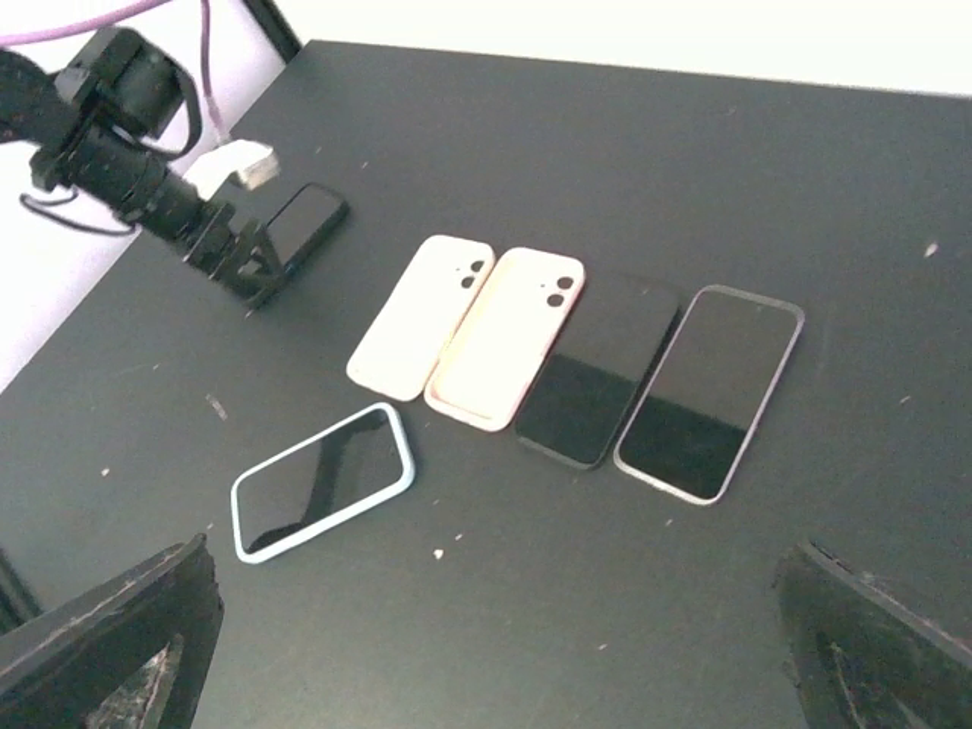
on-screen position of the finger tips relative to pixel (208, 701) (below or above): above
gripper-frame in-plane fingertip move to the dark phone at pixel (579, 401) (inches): right by 2.4 / down by 5.2
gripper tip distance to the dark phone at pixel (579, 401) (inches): 12.9
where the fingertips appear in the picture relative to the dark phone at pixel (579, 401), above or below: below
